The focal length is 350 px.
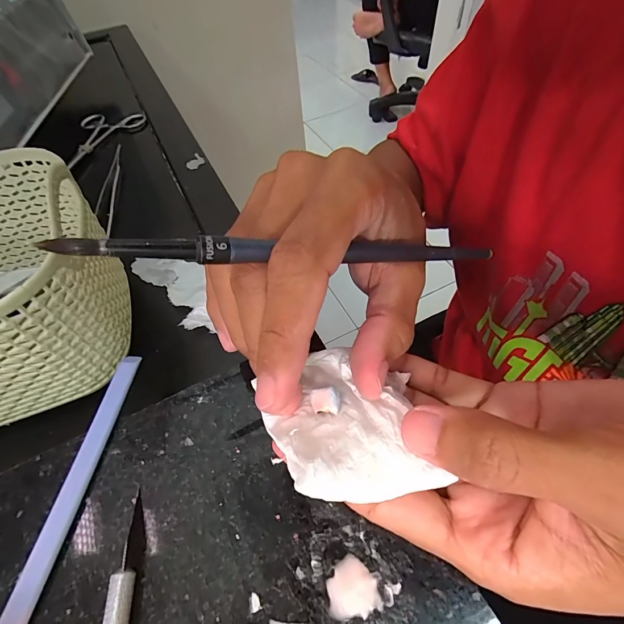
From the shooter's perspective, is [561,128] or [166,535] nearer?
[166,535]

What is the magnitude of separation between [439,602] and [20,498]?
16.5cm

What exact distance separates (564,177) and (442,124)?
114 millimetres

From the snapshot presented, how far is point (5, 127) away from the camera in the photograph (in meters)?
0.283

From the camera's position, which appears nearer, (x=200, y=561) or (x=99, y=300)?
(x=200, y=561)

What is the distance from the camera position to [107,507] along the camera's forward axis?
0.138 meters

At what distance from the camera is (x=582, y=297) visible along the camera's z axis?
212 millimetres

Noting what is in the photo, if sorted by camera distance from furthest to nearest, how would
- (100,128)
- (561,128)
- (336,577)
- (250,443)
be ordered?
(100,128) → (561,128) → (250,443) → (336,577)

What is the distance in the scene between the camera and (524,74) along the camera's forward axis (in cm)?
21.1

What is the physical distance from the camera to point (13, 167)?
18.6 cm

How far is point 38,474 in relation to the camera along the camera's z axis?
5.81 inches

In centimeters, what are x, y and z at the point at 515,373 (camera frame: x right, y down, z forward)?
(16.5, 5.0, 28.3)

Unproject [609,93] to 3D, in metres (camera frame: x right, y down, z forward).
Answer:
(0.149, -0.109, 0.174)

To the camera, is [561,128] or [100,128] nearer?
[561,128]

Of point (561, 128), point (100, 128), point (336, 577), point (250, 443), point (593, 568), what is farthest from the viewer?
point (100, 128)

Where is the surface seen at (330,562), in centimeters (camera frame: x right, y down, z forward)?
(0.7, 8.8, 12.3)

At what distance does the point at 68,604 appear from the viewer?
0.122m

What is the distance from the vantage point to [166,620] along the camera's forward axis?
117mm

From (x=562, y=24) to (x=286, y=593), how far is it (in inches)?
11.68

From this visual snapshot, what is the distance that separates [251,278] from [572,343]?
229mm

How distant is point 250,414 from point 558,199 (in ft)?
0.707

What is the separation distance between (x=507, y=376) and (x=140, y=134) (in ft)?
1.384

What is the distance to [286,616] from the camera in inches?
4.54
